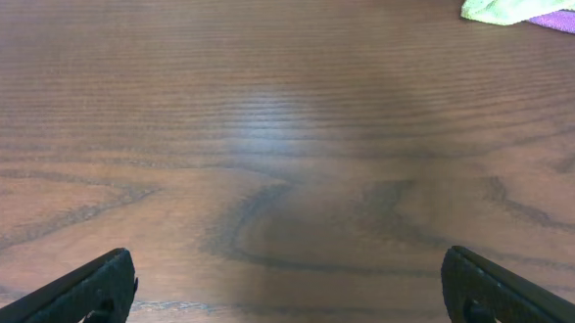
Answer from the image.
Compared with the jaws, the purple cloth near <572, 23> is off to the right.
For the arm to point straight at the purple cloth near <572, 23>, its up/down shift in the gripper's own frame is 0.063 metres up.
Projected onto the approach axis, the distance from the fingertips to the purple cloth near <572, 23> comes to 0.211 metres.
